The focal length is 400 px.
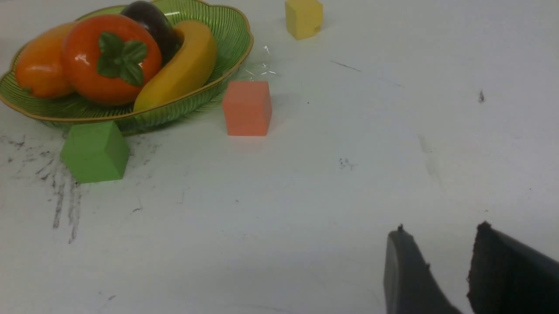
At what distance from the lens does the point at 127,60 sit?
35.6cm

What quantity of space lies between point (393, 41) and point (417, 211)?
9.83 inches

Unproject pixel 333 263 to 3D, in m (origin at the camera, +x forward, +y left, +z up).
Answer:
(0.253, -0.029, -0.064)

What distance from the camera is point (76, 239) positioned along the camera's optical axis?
284 mm

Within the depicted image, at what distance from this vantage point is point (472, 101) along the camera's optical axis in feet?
1.185

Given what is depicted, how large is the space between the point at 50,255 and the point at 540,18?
1.792ft

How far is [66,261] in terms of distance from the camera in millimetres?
272

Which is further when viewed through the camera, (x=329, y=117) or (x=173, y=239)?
(x=329, y=117)

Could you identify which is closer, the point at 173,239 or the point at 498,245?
the point at 498,245

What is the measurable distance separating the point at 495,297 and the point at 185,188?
253 millimetres

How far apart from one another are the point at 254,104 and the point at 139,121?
10.0cm

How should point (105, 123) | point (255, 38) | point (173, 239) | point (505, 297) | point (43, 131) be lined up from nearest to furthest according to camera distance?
point (505, 297) < point (173, 239) < point (105, 123) < point (43, 131) < point (255, 38)

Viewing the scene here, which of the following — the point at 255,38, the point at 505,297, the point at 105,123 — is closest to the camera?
the point at 505,297

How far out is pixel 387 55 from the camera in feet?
1.425

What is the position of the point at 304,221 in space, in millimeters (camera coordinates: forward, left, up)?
(280, -12, -40)

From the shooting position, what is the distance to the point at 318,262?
25.5cm

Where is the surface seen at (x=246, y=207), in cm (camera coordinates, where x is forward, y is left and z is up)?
(29.3, 3.0, -3.2)

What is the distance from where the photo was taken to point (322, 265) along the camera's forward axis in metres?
0.253

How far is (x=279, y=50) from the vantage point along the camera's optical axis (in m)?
0.462

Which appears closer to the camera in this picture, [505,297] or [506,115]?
[505,297]

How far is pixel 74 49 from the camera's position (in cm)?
34.4

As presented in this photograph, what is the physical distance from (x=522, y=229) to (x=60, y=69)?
0.399m

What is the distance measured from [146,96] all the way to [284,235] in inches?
7.10
